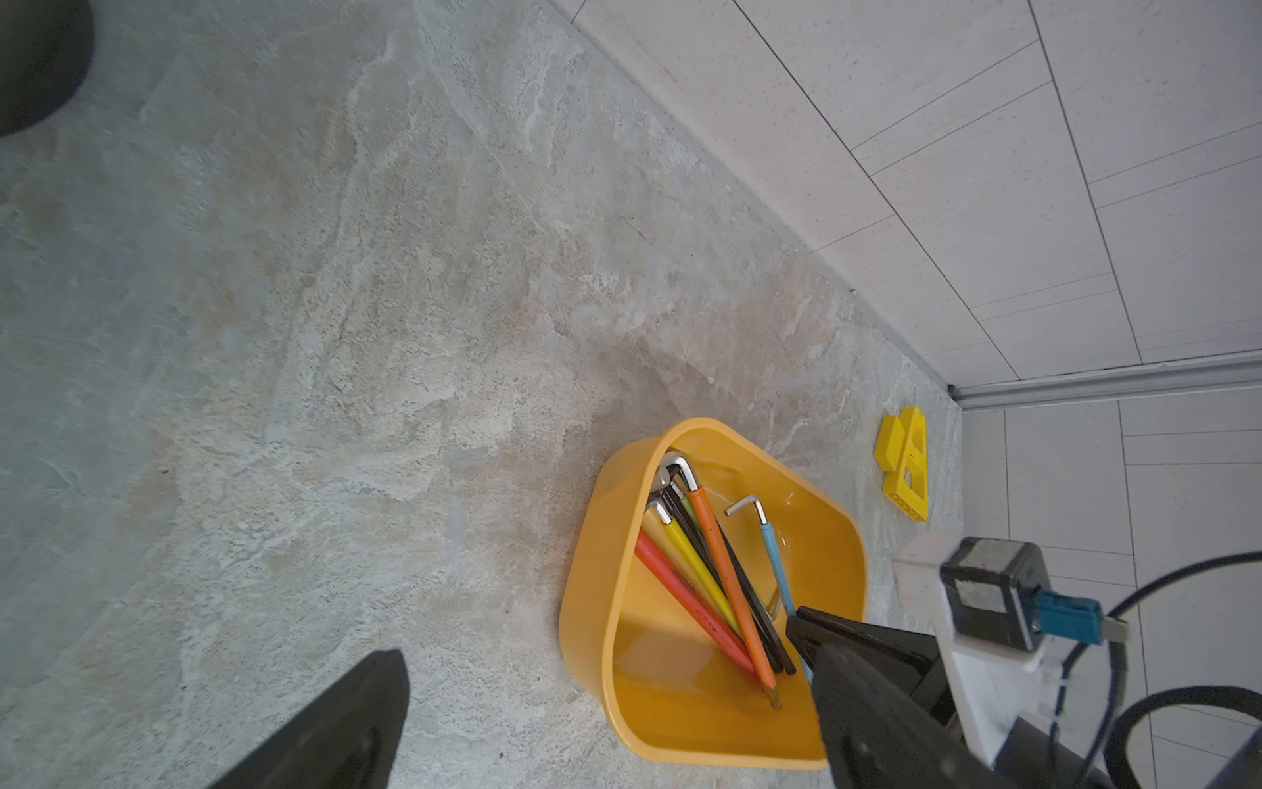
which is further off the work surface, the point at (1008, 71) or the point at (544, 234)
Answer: the point at (1008, 71)
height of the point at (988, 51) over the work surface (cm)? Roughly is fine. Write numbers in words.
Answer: seventeen centimetres
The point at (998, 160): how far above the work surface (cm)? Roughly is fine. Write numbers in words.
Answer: fifteen centimetres
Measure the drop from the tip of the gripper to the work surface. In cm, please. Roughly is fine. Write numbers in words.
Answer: fifteen centimetres
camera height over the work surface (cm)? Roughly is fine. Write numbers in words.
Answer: twenty-three centimetres
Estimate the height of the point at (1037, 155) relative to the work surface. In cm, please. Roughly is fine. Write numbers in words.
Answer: seventeen centimetres
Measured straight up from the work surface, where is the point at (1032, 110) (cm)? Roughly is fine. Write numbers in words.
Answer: eighteen centimetres
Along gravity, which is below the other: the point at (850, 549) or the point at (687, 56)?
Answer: the point at (687, 56)
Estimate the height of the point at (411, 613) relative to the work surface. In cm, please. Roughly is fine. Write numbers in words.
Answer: zero centimetres
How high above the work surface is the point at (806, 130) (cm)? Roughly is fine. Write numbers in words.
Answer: six centimetres
